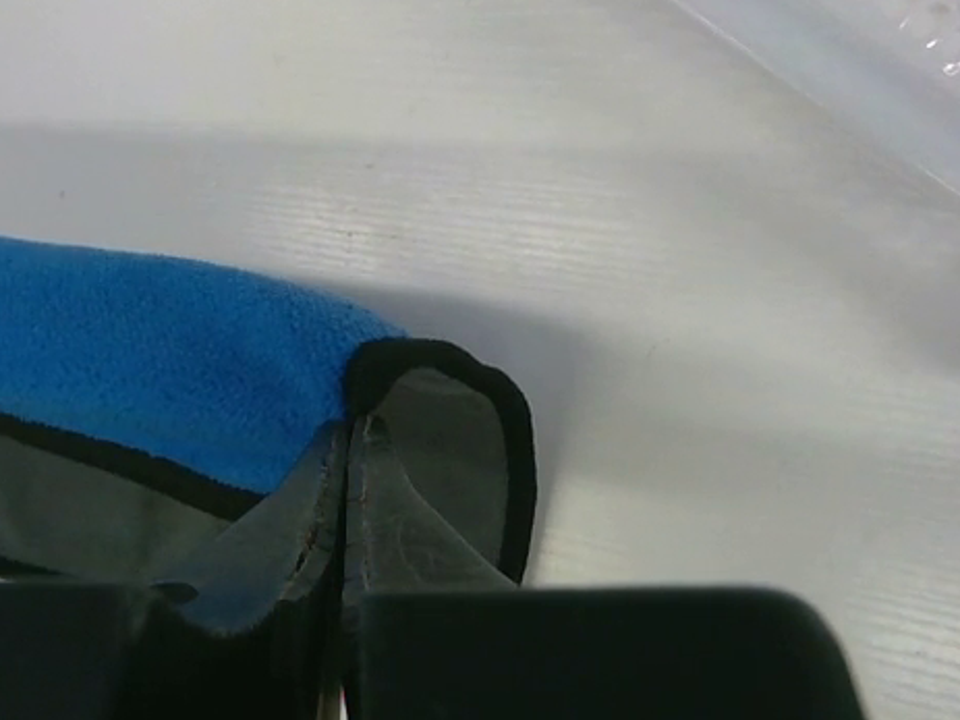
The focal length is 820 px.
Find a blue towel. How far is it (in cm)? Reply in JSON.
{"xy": [206, 368], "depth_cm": 18.0}
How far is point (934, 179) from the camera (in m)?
0.23
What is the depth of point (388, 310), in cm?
29.2
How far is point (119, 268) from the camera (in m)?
0.20
